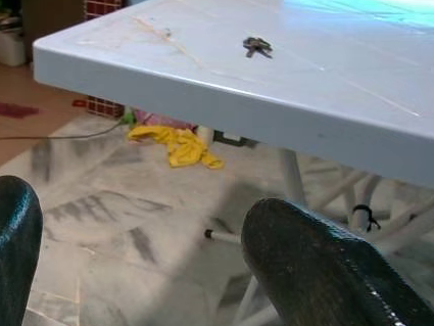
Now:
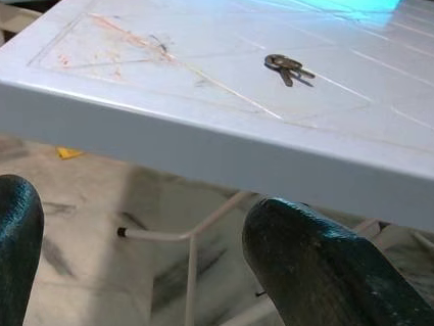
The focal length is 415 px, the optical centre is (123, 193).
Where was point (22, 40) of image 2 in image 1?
[71, 30]
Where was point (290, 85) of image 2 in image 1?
[249, 56]
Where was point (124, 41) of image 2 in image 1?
[141, 31]
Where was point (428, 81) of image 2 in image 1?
[407, 61]
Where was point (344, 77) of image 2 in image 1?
[314, 55]
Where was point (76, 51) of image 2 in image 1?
[100, 35]
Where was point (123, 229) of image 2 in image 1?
[210, 231]
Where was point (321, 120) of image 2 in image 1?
[250, 75]
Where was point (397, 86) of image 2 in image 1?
[364, 62]
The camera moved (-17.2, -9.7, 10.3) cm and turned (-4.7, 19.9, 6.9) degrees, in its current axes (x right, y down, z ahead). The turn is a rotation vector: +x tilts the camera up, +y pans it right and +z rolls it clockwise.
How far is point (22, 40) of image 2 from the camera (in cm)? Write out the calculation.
In image 1: (71, 30)
Lens distortion: small
With the camera's turn undone = (71, 30) rotated by (4.7, -19.9, -6.9) degrees = (-120, -16)
Shift in x = -120 - 22 = -142 px
Pixels from centre = -120 - 123 = -243 px
Depth = (focal length * move right - pixels from centre * move ahead) / shift = (415 * (-17.2) - (-243) * 10.3) / (-142) = (-7138 - (-2502.9)) / (-142) = -4635.1 / (-142) = 32.6 cm
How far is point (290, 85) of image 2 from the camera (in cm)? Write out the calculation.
In image 1: (249, 56)
Lens distortion: small
With the camera's turn undone = (249, 56) rotated by (4.7, -19.9, -6.9) degrees = (84, 17)
Shift in x = 84 - 290 = -206 px
Pixels from centre = 84 - 123 = -39 px
Depth = (focal length * move right - pixels from centre * move ahead) / shift = (415 * (-17.2) - (-39) * 10.3) / (-206) = (-7138 - (-401.7)) / (-206) = -6736.3 / (-206) = 32.7 cm
